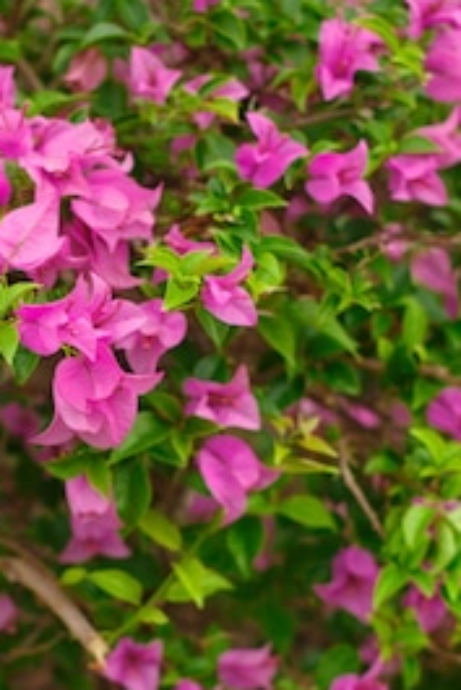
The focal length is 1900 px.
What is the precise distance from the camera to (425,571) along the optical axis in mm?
1802

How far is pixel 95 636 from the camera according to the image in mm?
1742

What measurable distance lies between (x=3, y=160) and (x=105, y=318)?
0.56 ft

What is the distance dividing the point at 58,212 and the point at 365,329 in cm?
48

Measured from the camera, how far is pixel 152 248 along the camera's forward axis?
163cm

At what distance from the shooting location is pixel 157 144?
1.86 m

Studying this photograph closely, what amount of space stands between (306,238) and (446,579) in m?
0.39

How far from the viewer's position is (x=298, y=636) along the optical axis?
2295 millimetres

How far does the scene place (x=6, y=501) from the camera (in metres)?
2.01

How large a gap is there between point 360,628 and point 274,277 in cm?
52

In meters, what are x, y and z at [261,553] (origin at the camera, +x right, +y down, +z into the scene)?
(0.03, 0.22, 2.01)

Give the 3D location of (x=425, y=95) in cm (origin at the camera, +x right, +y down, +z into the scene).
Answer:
(19, -25, 194)

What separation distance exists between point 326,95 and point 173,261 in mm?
304

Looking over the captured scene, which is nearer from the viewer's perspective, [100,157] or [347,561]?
[100,157]

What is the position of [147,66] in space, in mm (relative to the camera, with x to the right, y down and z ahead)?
(-80, -264, 1833)

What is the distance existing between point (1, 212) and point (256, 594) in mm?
617

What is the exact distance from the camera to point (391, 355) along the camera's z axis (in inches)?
75.4

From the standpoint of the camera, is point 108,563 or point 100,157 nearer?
point 100,157

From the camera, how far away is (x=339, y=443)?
1.89 m

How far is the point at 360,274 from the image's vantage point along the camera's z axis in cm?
185
